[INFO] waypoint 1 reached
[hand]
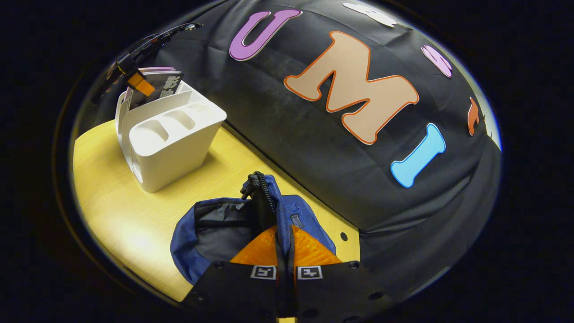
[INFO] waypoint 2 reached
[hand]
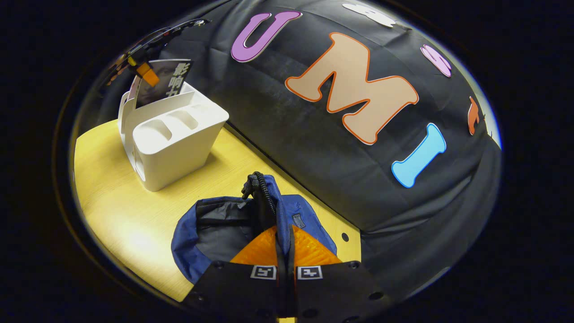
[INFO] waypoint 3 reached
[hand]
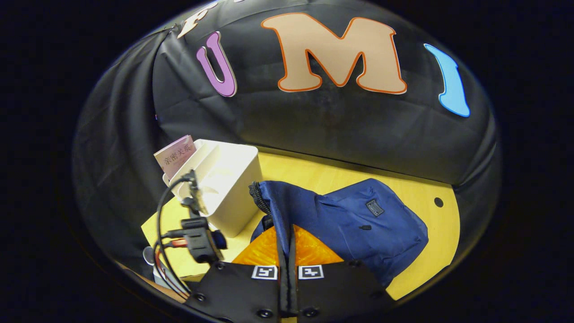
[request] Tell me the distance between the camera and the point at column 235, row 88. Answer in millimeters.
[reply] 416 mm.
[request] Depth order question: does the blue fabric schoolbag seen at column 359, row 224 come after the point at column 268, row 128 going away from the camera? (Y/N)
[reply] N.
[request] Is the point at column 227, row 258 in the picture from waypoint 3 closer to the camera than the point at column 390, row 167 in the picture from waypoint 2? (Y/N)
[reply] Y.
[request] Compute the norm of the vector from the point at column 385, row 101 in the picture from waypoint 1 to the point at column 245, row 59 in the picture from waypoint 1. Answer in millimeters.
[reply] 482 mm.
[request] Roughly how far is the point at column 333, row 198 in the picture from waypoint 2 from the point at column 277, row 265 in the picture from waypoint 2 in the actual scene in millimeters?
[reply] 590 mm.
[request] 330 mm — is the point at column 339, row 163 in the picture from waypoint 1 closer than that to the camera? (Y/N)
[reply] N.
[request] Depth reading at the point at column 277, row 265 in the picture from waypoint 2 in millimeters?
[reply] 71 mm.
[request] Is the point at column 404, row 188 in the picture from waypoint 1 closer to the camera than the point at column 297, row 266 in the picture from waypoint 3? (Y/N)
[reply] N.
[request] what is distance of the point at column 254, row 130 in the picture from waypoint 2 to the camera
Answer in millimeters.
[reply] 543 mm.
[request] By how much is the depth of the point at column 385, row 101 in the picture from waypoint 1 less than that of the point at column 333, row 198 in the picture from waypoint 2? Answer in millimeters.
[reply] 297 mm.
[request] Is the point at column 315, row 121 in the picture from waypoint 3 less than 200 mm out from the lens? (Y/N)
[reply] N.
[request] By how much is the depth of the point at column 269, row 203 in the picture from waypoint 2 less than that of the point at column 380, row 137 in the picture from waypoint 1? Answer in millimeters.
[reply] 253 mm.
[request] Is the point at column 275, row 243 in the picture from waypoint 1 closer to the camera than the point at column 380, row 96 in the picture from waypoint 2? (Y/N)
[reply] Y.
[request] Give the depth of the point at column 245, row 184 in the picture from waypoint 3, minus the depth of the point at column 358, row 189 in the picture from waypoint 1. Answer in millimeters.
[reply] -195 mm.
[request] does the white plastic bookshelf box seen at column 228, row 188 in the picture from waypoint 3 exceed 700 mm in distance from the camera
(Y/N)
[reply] N.
